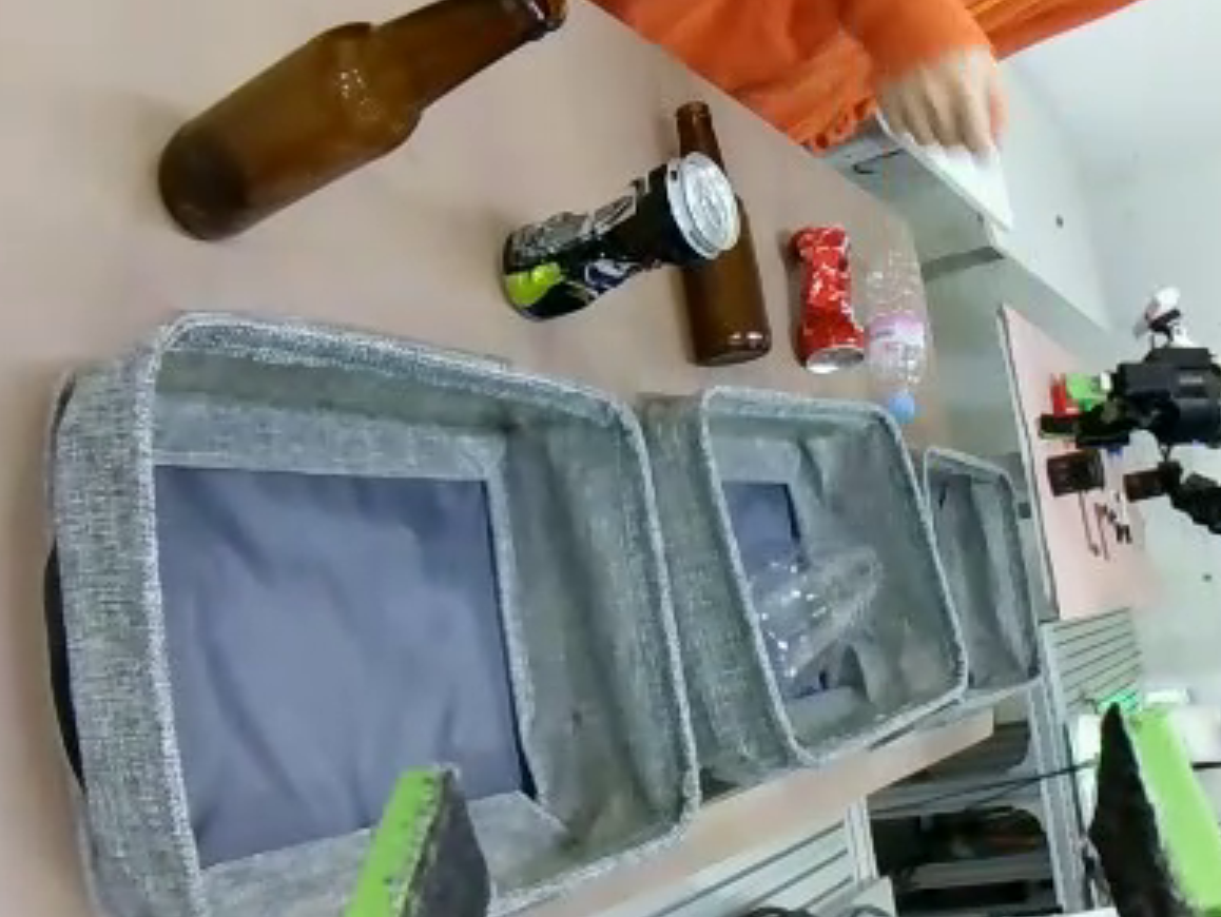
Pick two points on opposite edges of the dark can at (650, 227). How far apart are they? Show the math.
True span ≈ 13.6 cm
Opposite edges: (508, 291), (731, 191)
Apparent span = √((731 − 508)² + (291 − 191)²) = 244 px
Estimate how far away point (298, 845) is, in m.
0.415
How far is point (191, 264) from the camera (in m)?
0.437
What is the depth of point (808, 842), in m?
1.085
